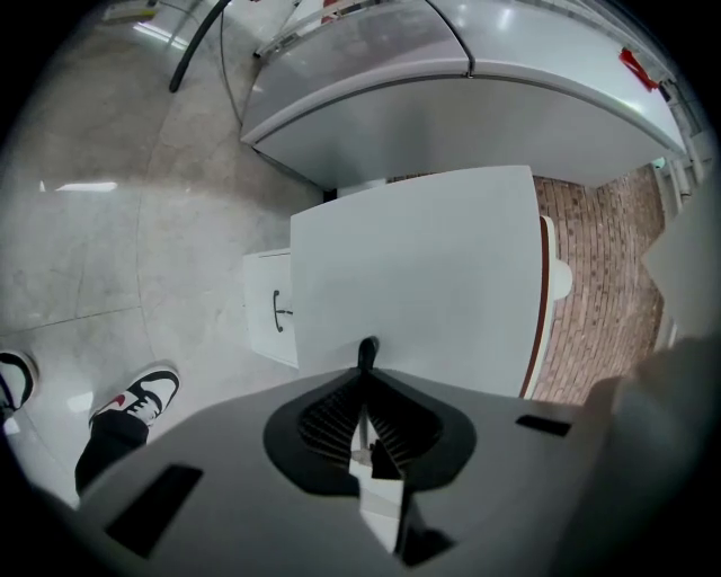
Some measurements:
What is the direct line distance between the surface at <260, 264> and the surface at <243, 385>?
About 0.422 m, straight-line.
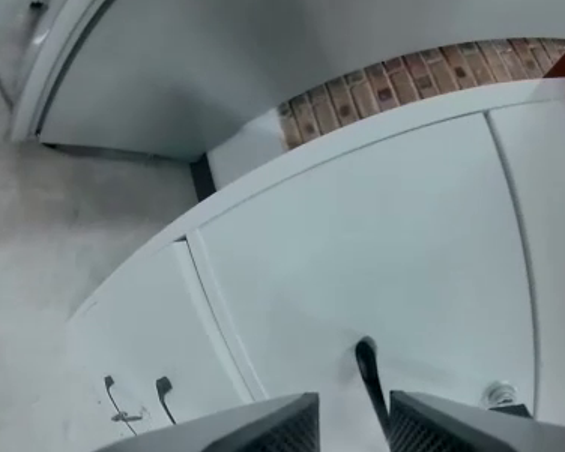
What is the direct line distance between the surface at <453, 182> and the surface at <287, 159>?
About 0.074 m, straight-line.
